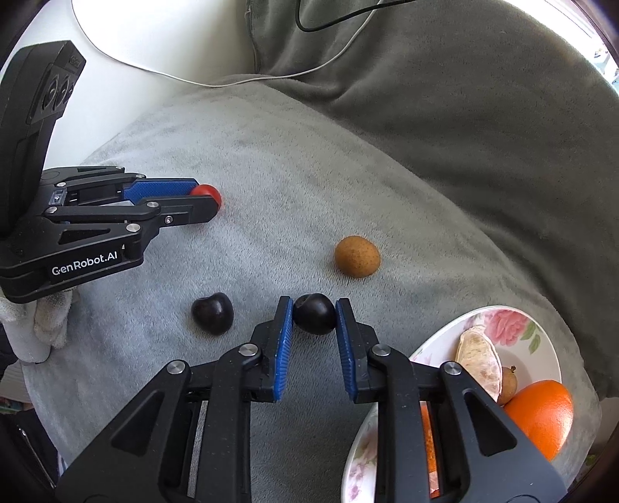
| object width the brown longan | 2.9 centimetres. |
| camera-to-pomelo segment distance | 9.6 centimetres. |
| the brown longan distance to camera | 13.4 centimetres. |
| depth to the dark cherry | 11.5 centimetres. |
